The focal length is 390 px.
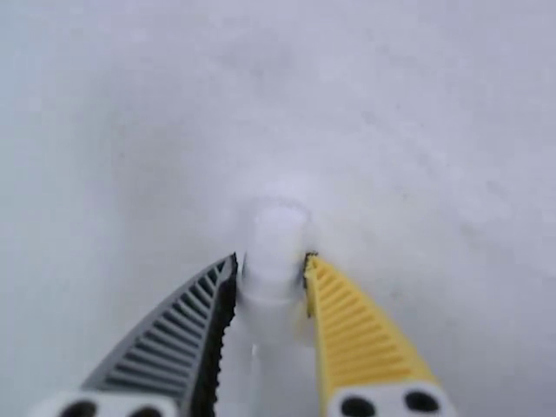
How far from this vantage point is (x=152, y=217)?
154 mm

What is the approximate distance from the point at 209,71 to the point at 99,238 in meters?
0.09

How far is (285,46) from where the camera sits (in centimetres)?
11.1

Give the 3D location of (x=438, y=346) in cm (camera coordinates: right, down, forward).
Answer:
(5.6, 4.8, 13.9)

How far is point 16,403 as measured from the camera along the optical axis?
260 mm

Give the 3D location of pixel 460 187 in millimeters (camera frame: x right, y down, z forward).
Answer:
(52, -6, 113)

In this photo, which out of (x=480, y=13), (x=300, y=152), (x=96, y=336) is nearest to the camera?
(x=480, y=13)

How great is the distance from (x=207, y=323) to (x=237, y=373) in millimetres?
85

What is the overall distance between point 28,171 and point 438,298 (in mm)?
167

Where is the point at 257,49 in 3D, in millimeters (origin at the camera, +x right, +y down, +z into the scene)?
(-6, -46, 114)

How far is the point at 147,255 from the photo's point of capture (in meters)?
0.16

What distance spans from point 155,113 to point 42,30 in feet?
0.15

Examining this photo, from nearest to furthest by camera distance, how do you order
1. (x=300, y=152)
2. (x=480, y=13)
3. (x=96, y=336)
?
1. (x=480, y=13)
2. (x=300, y=152)
3. (x=96, y=336)

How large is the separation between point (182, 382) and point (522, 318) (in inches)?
4.19

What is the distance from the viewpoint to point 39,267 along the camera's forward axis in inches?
7.47

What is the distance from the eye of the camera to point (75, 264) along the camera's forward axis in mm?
181

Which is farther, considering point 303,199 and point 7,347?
point 7,347

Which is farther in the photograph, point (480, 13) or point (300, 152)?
point (300, 152)

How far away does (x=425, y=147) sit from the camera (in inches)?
4.38

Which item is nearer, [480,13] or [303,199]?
[480,13]

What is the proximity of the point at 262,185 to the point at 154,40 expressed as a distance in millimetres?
56

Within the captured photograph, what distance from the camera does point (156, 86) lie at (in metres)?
0.13

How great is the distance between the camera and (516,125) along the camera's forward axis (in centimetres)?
10.2
